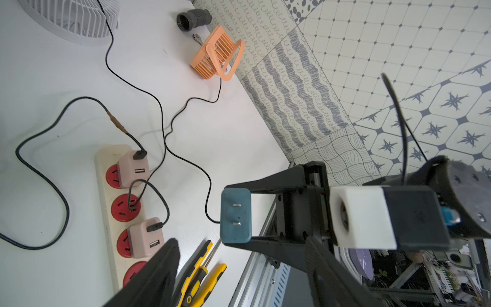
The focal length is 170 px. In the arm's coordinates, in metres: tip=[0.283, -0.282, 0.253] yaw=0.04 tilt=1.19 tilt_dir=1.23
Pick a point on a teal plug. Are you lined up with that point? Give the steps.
Teal plug: at (236, 225)
Where the gripper would land if it went straight down: (139, 257)
Gap right in the picture ≈ 0.030 m
Gap up in the picture ≈ 0.019 m
Picture right, in the arm's axes = (cos(yaw), sin(yaw)) = (cos(0.04), sin(0.04)) = (0.999, 0.040)
Picture up, in the arm's axes = (-sin(yaw), cos(yaw)) = (-0.040, 0.999)
Move = gap right × picture right + gap up × picture up = 0.030 × (0.999, 0.040) + 0.019 × (-0.040, 0.999) = (0.029, 0.020) m
New position = tip + move = (0.283, -0.282) + (0.029, 0.020) = (0.312, -0.262) m
Distance to move = √(0.029² + 0.020²) = 0.035 m
Lined up (within 0.02 m)? 0.035 ≥ 0.02, so no
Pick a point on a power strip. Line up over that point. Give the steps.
Power strip: at (110, 154)
Where the gripper would land if it went straight down: (139, 257)
Gap right in the picture ≈ -0.069 m
Gap up in the picture ≈ 0.123 m
Picture right, in the arm's axes = (cos(yaw), sin(yaw)) = (cos(0.04), sin(0.04)) = (0.999, 0.040)
Picture up, in the arm's axes = (-sin(yaw), cos(yaw)) = (-0.040, 0.999)
Move = gap right × picture right + gap up × picture up = -0.069 × (0.999, 0.040) + 0.123 × (-0.040, 0.999) = (-0.074, 0.120) m
New position = tip + move = (0.283, -0.282) + (-0.074, 0.120) = (0.209, -0.162) m
Distance to move = √((-0.074)² + 0.120²) = 0.141 m
Lined up already (within 0.02 m)? 0.141 ≥ 0.02, so no
